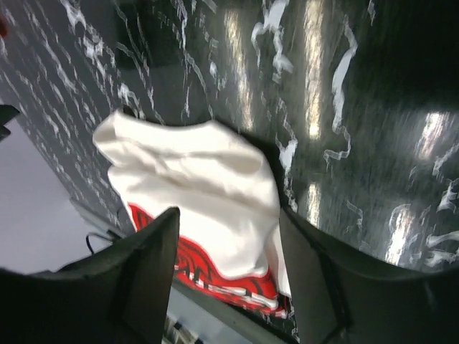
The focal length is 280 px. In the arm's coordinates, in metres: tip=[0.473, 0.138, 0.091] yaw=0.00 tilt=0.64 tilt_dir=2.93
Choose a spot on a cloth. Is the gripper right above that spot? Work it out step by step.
Cloth: pixel (199, 168)
Spot straight below the gripper: (297, 138)
Gap right in the picture ≈ -0.093 m
Gap up in the picture ≈ -0.071 m
Picture right, in the arm's axes = (cos(yaw), sin(yaw)) = (cos(0.00), sin(0.00)) = (1.000, 0.000)
Picture up, in the arm's axes = (-sin(yaw), cos(yaw)) = (0.000, 1.000)
Move = gap right × picture right + gap up × picture up = -0.093 × (1.000, 0.000) + (-0.071) × (0.000, 1.000) = (-0.093, -0.071) m
New position = tip + move = (0.473, 0.138) + (-0.093, -0.071) = (0.380, 0.067) m
Length of the move = √((-0.093)² + (-0.071)²) = 0.117 m
Lined up (within 0.02 m)? 0.117 ≥ 0.02, so no
